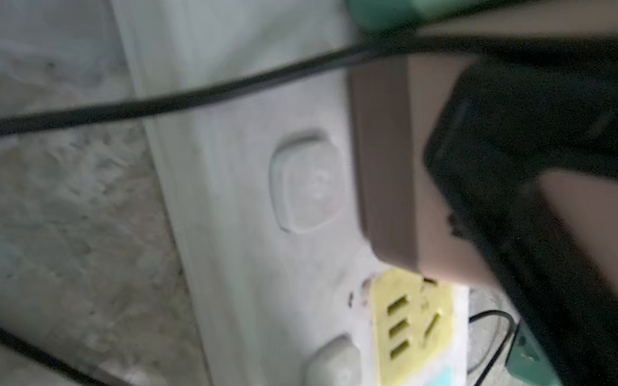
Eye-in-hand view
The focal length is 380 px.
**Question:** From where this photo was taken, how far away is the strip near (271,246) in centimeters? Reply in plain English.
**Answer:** Measured from the camera, the strip near (271,246) is 6.9 cm away.

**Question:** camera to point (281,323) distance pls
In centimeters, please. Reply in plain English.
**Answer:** Along the camera's viewing axis, point (281,323) is 7.2 cm out.

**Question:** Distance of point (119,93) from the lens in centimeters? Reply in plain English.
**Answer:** The camera is separated from point (119,93) by 7.7 cm.

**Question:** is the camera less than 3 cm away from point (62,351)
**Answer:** No.

